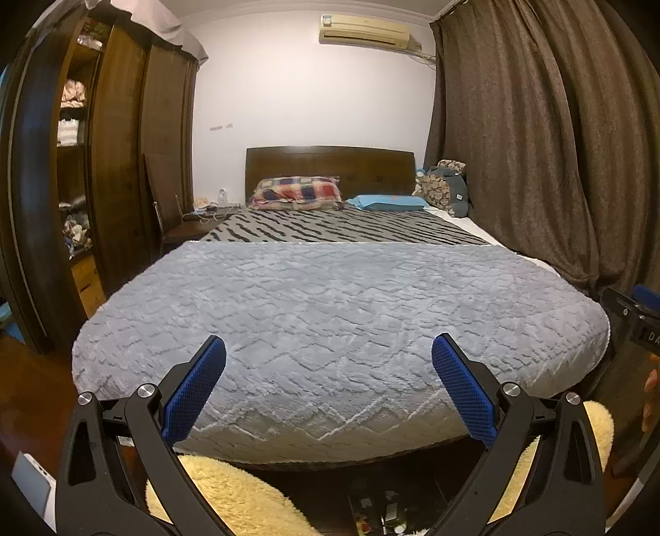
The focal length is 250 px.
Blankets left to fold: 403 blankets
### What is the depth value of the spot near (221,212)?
About 1.85 metres.

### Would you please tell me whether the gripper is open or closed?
The gripper is open.

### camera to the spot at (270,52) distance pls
About 1.61 metres.

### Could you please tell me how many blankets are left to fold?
There are 403 blankets left to fold.

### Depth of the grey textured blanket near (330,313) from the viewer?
About 0.52 metres.

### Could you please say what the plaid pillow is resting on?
The plaid pillow is on the bed, near the headboard.

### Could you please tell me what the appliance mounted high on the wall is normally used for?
Cooling the room's air.

